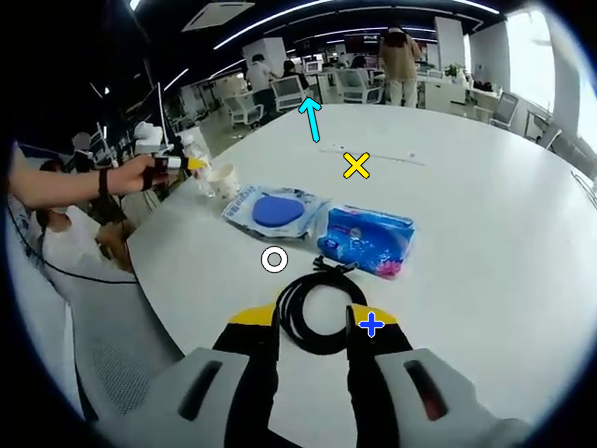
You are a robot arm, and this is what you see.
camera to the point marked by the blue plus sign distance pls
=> Maybe 83 mm.
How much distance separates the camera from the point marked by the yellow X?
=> I'd say 447 mm.
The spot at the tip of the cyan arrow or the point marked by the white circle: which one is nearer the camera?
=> The nearer one is the point marked by the white circle.
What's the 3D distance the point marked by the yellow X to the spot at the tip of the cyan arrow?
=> Straight line: 2804 mm.
